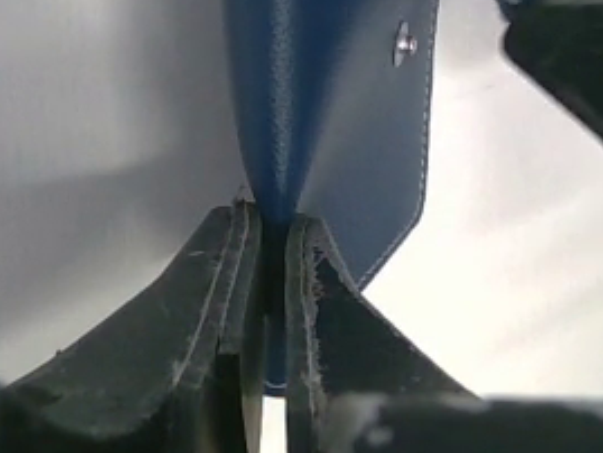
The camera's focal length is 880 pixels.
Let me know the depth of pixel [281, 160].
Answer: 5.6 inches.
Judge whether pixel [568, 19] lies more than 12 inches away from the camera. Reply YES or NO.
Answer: NO.
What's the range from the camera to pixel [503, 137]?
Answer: 9.3 inches.
